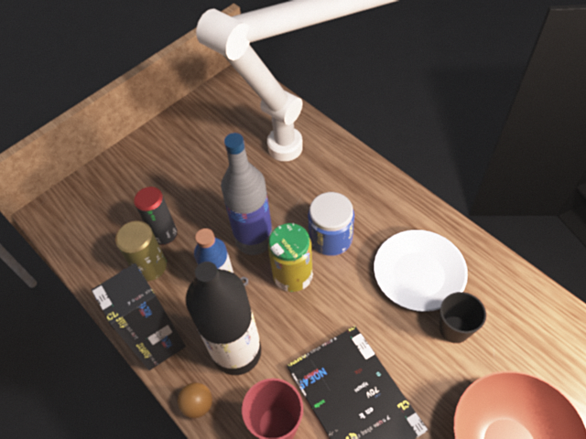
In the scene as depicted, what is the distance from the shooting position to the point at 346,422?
93.4 cm

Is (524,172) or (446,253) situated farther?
(524,172)

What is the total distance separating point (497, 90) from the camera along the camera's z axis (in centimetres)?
231.2

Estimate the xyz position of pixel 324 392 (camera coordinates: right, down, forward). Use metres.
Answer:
(0.052, 0.289, 0.962)

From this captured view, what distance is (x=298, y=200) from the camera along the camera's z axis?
118.3cm

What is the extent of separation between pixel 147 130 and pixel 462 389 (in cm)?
85.3

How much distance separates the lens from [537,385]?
2.988 ft

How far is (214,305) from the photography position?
0.78 meters

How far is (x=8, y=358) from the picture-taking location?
71.22 inches

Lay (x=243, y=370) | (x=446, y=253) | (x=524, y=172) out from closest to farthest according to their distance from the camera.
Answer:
1. (x=243, y=370)
2. (x=446, y=253)
3. (x=524, y=172)

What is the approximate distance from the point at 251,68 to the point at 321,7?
5.78 inches

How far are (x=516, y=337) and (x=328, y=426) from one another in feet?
1.19

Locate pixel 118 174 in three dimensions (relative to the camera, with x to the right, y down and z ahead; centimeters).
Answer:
(-38.1, -9.9, 124.3)

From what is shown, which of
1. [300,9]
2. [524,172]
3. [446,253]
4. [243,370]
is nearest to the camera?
[300,9]

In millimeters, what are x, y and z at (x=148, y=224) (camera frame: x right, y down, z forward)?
(-272, 10, 1075)

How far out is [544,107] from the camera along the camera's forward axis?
5.085ft

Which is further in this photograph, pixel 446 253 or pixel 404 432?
pixel 446 253

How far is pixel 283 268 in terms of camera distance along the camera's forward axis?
3.256 feet

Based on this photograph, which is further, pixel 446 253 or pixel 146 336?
pixel 446 253

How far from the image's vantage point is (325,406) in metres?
0.95

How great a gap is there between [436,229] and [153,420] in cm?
105.6

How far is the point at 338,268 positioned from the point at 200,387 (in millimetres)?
339

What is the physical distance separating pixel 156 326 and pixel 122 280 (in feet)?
0.33
